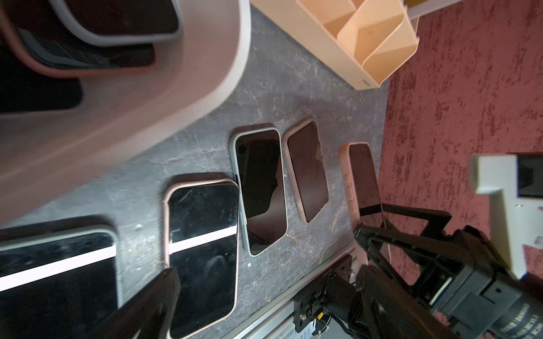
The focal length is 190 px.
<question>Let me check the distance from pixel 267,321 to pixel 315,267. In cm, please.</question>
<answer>12.6</answer>
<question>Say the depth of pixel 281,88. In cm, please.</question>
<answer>25.1</answer>
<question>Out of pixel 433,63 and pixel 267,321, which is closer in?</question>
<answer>pixel 267,321</answer>
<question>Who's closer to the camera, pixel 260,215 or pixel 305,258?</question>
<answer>pixel 260,215</answer>
